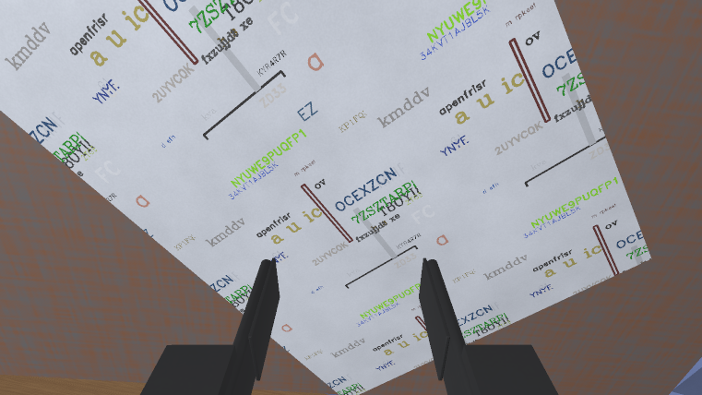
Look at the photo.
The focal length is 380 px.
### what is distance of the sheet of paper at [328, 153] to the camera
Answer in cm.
17.4 centimeters

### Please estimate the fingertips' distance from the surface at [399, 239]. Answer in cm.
9.7 centimeters

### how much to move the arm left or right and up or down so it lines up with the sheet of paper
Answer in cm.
0.9 centimeters left / 0.8 centimeters up

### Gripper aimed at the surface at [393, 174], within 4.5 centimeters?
yes

